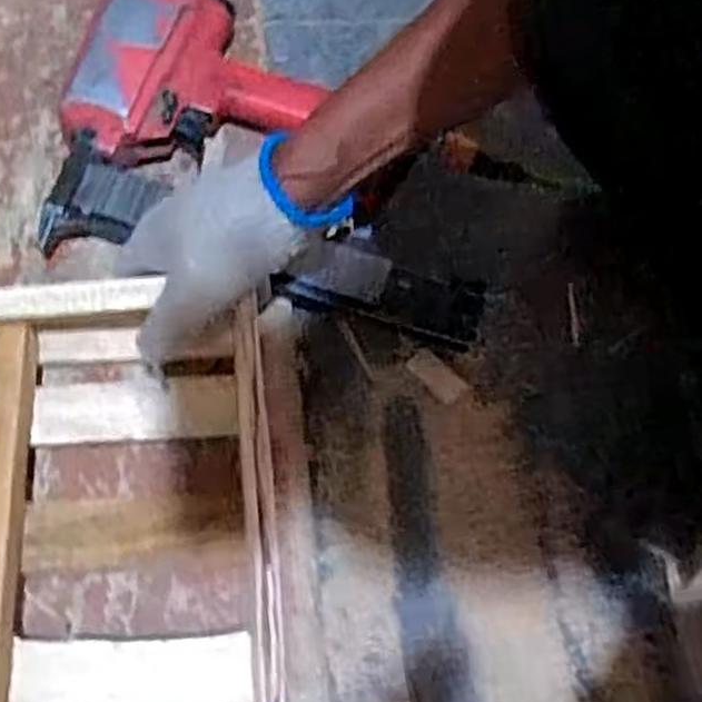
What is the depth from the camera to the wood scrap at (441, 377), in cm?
58.8
